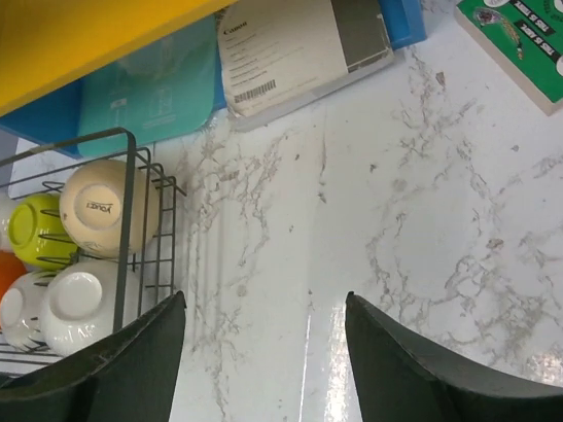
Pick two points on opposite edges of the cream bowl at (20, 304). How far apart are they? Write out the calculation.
Physical size ≈ 9.7 cm
Edge pixels: (19, 349), (29, 273)
Size in the image = √((29 - 19)² + (349 - 273)²) = 77 px
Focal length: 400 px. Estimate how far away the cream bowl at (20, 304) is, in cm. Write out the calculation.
Depth = focal length × physical size / size in the image = 400 × 9.7 / 77 = 50.4 cm
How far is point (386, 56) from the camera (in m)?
0.378
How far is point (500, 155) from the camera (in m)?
0.338
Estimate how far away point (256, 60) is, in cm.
44.9
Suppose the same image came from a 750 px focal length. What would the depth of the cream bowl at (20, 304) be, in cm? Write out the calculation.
Depth = focal length × physical size / size in the image = 750 × 9.7 / 77 = 94.5 cm
